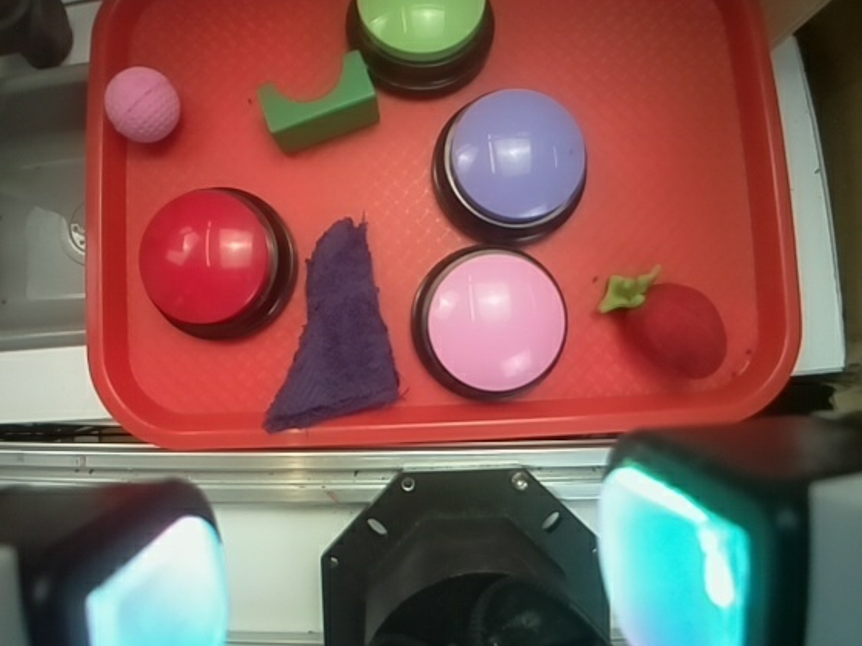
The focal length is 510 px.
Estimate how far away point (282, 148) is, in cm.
28.5
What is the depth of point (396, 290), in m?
0.292
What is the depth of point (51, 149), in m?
0.323
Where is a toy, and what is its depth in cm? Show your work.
Location: (677, 329)
Edge pixels: (625, 277), (719, 367)
Span in the image = √((719 - 625)² + (367 - 277)²) = 130 px
Physical span ≈ 6.9 cm
Depth = focal length × physical span / span in the image = 510 × 6.9 / 130 = 27.1 cm
